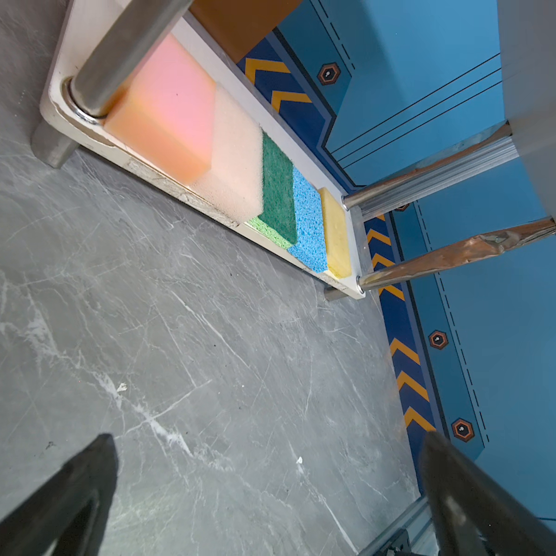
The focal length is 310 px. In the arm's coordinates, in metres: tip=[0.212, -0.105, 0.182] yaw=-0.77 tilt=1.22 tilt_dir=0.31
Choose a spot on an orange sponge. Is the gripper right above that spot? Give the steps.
Orange sponge: pixel (159, 118)
Spot straight below the gripper: (36, 457)
Offset right in the image ~ -0.020 m (measured parallel to the ground, though from here the point appears right of the landing spot)
Offset up in the image ~ 0.188 m
Image right, in the arm's axes = (cos(yaw), sin(yaw)) = (cos(-0.77), sin(-0.77)) = (0.718, -0.696)
Image up, in the arm's axes = (-sin(yaw), cos(yaw)) = (0.696, 0.718)
Move = offset right * image right + offset up * image up = -0.020 * (0.718, -0.696) + 0.188 * (0.696, 0.718) = (0.116, 0.149) m
Target = tip + move = (0.212, -0.105) + (0.116, 0.149) = (0.328, 0.044) m
Length of the move = sqrt(0.116**2 + 0.149**2) = 0.189 m
Lined up (within 0.02 m)? 0.189 >= 0.02, so no
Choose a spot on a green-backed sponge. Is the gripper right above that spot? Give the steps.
Green-backed sponge: pixel (277, 223)
Spot straight below the gripper: (36, 457)
Offset right in the image ~ 0.129 m
Offset up in the image ~ 0.200 m
Image right, in the arm's axes = (cos(yaw), sin(yaw)) = (cos(-0.77), sin(-0.77)) = (0.718, -0.696)
Image up, in the arm's axes = (-sin(yaw), cos(yaw)) = (0.696, 0.718)
Move = offset right * image right + offset up * image up = 0.129 * (0.718, -0.696) + 0.200 * (0.696, 0.718) = (0.232, 0.054) m
Target = tip + move = (0.212, -0.105) + (0.232, 0.054) = (0.444, -0.051) m
Length of the move = sqrt(0.232**2 + 0.054**2) = 0.238 m
Lined up (within 0.02 m)? 0.238 >= 0.02, so no
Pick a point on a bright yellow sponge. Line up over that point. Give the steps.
Bright yellow sponge: pixel (332, 211)
Spot straight below the gripper: (36, 457)
Offset right in the image ~ 0.268 m
Offset up in the image ~ 0.303 m
Image right, in the arm's axes = (cos(yaw), sin(yaw)) = (cos(-0.77), sin(-0.77)) = (0.718, -0.696)
Image up, in the arm's axes = (-sin(yaw), cos(yaw)) = (0.696, 0.718)
Move = offset right * image right + offset up * image up = 0.268 * (0.718, -0.696) + 0.303 * (0.696, 0.718) = (0.403, 0.031) m
Target = tip + move = (0.212, -0.105) + (0.403, 0.031) = (0.615, -0.074) m
Length of the move = sqrt(0.403**2 + 0.031**2) = 0.404 m
Lined up already (within 0.02 m)? 0.404 >= 0.02, so no
